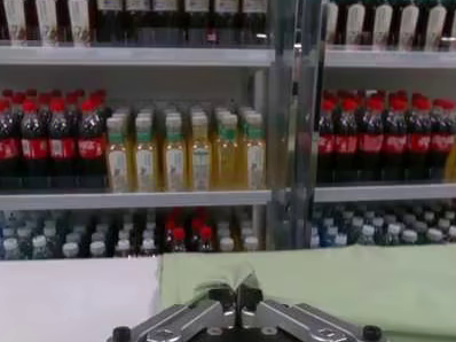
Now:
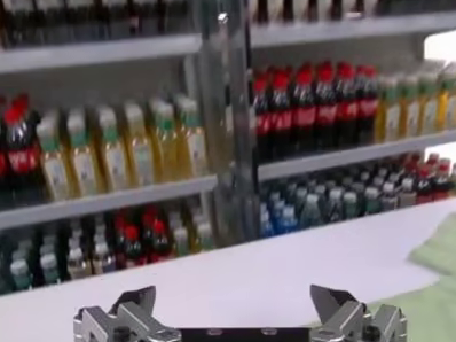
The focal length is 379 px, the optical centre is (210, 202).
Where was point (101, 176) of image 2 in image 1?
[159, 173]
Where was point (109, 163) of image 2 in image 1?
[168, 162]
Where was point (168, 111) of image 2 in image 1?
[233, 120]
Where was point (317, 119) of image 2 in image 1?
[385, 148]
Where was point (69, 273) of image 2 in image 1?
hidden
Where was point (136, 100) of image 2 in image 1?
[203, 106]
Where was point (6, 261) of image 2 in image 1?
[60, 241]
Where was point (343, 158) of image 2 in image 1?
[407, 193]
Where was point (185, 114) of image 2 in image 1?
[248, 125]
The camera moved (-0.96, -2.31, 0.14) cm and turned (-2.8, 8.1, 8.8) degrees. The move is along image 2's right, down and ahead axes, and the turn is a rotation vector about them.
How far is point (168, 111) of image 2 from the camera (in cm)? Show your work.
Same point in image 1: (233, 120)
Lens distortion: small
Corrected for the turn = (233, 120) rotated by (2.8, -8.1, -8.8) degrees = (165, 102)
Parallax in y = 102 - 111 = -9 px, too small to triangulate
Estimated depth ~ 97.0 cm
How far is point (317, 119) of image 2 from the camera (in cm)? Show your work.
Same point in image 1: (385, 148)
Lens distortion: small
Corrected for the turn = (385, 148) rotated by (2.8, -8.1, -8.8) degrees = (314, 111)
Parallax in y = 111 - 119 = -8 px, too small to triangulate
Estimated depth ~ 109.2 cm
